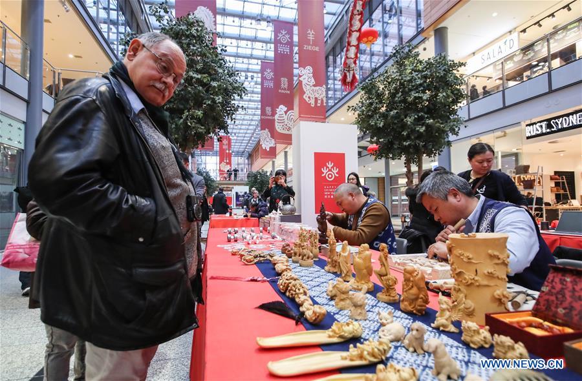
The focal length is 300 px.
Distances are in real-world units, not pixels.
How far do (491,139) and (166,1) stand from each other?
897 cm

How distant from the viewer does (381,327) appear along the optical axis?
2.88 feet

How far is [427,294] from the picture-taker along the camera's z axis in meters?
1.06

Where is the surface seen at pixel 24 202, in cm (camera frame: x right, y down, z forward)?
(-194, 9, 217)

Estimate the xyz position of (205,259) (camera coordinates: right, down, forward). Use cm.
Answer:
(-71, 57, 249)

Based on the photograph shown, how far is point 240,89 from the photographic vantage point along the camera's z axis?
5.73 meters

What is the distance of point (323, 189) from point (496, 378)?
17.6 feet

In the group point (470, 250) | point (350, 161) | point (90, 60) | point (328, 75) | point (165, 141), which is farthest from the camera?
point (328, 75)

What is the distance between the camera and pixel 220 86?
17.3ft

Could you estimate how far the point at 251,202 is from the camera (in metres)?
6.98

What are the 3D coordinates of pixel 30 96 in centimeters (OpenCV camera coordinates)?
(-573, -207, 655)

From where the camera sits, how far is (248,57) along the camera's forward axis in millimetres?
17188

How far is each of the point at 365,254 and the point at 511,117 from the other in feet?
29.6

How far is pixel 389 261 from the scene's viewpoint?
1710 millimetres

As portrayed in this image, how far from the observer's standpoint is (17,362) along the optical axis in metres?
2.19

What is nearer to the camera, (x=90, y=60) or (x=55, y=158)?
(x=55, y=158)

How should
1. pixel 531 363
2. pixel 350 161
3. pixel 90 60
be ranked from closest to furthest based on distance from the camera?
pixel 531 363
pixel 350 161
pixel 90 60

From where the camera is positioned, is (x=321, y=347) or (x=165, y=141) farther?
(x=165, y=141)

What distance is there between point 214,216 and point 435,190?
6145mm

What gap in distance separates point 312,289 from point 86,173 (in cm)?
99

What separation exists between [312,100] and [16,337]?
5.78m

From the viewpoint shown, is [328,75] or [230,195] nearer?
[328,75]

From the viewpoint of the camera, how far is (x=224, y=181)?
98.3 ft
